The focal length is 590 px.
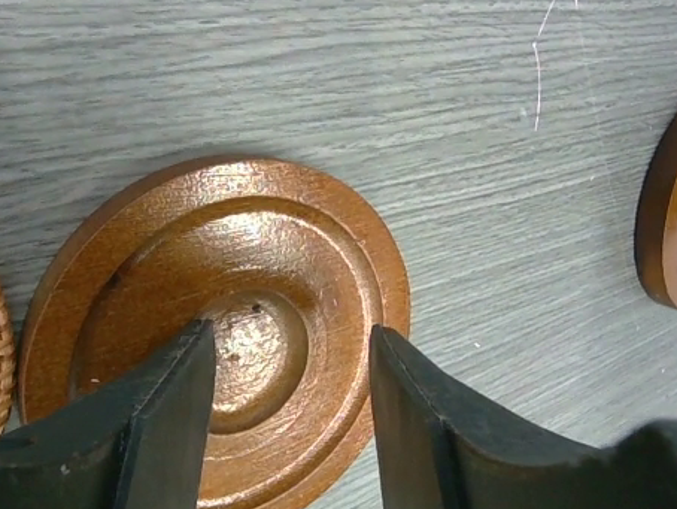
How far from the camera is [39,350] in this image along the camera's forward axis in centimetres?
12.2

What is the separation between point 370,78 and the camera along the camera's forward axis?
16.3 centimetres

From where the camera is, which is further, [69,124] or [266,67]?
[266,67]

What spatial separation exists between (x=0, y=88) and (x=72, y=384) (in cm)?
6.5

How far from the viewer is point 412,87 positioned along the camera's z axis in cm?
17.2

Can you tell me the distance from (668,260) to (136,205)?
0.233 meters

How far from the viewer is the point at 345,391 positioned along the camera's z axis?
0.556 ft

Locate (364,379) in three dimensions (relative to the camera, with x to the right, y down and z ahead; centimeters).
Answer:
(0.7, 3.7, 17.2)

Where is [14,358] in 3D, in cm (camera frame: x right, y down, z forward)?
(-7.2, 2.3, 12.4)

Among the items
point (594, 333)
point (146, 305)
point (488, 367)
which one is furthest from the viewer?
point (594, 333)

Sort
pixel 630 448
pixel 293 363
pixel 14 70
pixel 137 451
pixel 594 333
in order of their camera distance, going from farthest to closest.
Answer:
pixel 594 333 > pixel 293 363 > pixel 14 70 > pixel 137 451 > pixel 630 448

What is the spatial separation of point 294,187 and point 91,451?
0.091 meters

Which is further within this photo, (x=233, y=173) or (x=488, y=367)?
(x=488, y=367)

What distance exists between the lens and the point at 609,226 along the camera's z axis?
9.82 inches

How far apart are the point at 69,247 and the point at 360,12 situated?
0.312ft

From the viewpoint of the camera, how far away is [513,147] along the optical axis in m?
0.204

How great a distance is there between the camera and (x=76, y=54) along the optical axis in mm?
119

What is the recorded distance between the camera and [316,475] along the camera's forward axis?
6.78 inches

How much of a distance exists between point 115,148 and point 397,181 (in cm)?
8.4

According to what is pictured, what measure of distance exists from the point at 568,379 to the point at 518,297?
6.3 centimetres

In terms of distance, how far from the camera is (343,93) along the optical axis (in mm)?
159

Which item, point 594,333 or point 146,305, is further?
point 594,333

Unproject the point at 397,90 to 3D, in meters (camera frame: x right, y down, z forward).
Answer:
(0.017, -0.047, 0.169)
